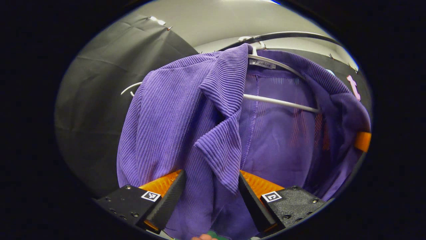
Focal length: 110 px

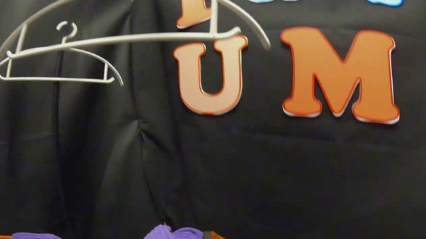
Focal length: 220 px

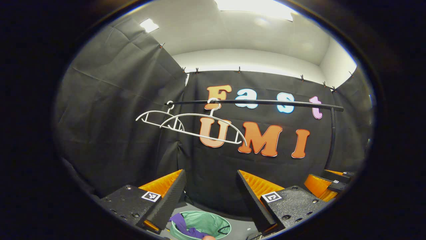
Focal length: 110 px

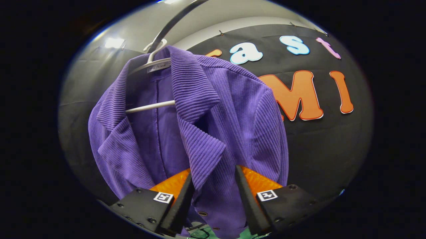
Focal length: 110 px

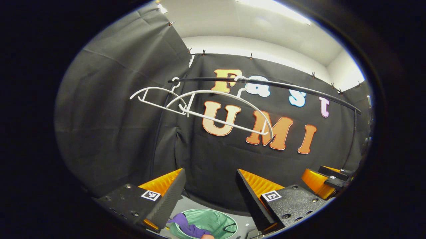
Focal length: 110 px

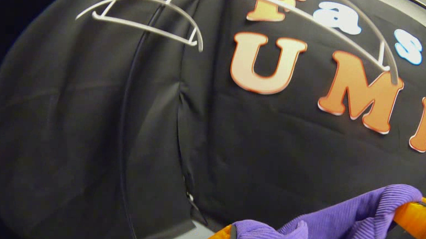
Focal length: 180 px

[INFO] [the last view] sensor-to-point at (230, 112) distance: 73cm
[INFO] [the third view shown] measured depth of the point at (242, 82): 101cm
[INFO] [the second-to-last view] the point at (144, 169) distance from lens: 60cm
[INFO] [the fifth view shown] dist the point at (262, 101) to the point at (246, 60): 56cm
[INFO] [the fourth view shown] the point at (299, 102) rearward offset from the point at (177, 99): 32cm
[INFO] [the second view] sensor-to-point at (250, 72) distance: 72cm
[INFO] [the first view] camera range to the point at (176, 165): 11cm
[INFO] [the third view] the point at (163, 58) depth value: 83cm
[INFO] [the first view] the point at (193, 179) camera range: 11cm
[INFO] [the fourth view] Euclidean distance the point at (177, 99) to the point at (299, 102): 59cm
